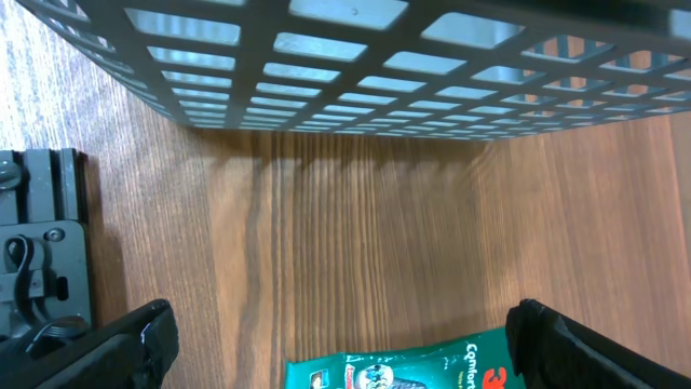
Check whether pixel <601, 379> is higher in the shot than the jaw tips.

no

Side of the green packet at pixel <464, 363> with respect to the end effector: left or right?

right

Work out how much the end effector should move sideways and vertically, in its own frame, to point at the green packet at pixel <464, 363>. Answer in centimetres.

right: 11.7 cm / down: 22.8 cm

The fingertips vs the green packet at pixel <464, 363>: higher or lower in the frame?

higher

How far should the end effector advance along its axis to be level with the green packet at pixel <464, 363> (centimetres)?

16.5 cm

